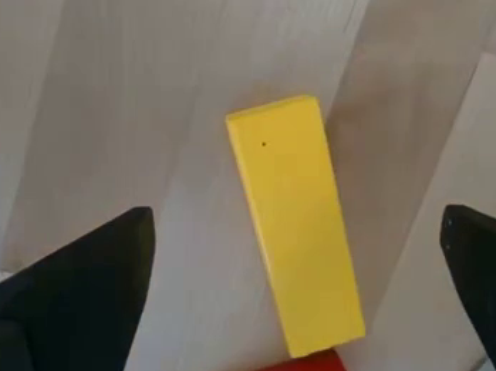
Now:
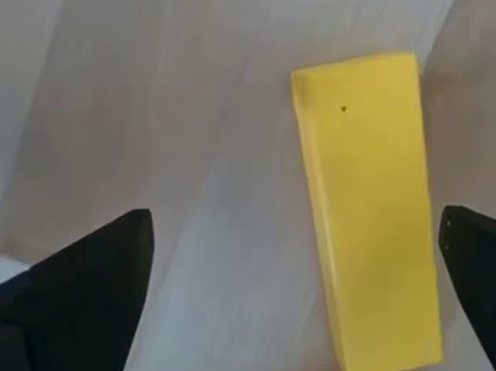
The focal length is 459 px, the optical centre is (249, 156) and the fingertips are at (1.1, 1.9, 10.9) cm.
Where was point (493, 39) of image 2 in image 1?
[388, 75]
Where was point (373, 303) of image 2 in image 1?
[303, 291]
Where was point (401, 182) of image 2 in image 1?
[316, 197]
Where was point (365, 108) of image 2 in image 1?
[281, 143]
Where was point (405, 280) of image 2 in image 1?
[328, 272]
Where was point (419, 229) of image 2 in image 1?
[335, 233]
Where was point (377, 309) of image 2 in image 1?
[307, 295]
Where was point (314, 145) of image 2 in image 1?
[245, 171]
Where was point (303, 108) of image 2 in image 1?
[235, 143]
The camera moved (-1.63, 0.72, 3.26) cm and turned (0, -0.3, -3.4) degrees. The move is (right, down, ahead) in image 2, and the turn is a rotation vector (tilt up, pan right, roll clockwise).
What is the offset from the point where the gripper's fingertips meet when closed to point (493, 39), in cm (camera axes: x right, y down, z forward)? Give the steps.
Match in image 1: (388, 75)
Lens distortion: small
Corrected for the turn = (388, 75) rotated by (0, 0.3, 3.4) degrees = (395, 83)
Parallax in x = 395 - 493 = -98 px
Pixels from centre = 395 - 249 = 146 px
Depth = (focal length × move right - pixels from centre × move ahead) / parallax = (459 × (-1.63) - 146 × 3.26) / (-98) = (-748.17 - 475.96) / (-98) = -1224.13 / (-98) = 12.5 cm
Right of the camera = (x - centre x) × depth / focal length = (493 - 249) × 12.5 / 459 = 6.6 cm
Down from the camera = (y - centre y) × depth / focal length = (39 - 156) × 12.5 / 459 = -3.2 cm
From the fingertips = (right, down, depth) - fingertips = (6.6, -3.2, 12.5) - (1.1, 1.9, 10.9) = (5.5, -5.1, 1.6) cm
Would closing now pinch that exact spot? no
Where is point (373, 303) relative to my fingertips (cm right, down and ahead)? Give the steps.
Match in image 1: (303, 291)
Lens distortion: small
Corrected for the turn = (303, 291) rotated by (0, 0.3, 3.4) degrees = (297, 294)
Parallax in x = 297 - 373 = -76 px
Pixels from centre = 297 - 249 = 48 px
Depth = (focal length × move right - pixels from centre × move ahead) / parallax = (459 × (-1.63) - 48 × 3.26) / (-76) = (-748.17 - 156.48) / (-76) = -904.65 / (-76) = 11.9 cm
Right of the camera = (x - centre x) × depth / focal length = (373 - 249) × 11.9 / 459 = 3.2 cm
Down from the camera = (y - centre y) × depth / focal length = (303 - 156) × 11.9 / 459 = 3.8 cm
From the fingertips = (right, down, depth) - fingertips = (3.2, 3.8, 11.9) - (1.1, 1.9, 10.9) = (2.1, 1.9, 1.0) cm
Would closing now pinch that exact spot? no
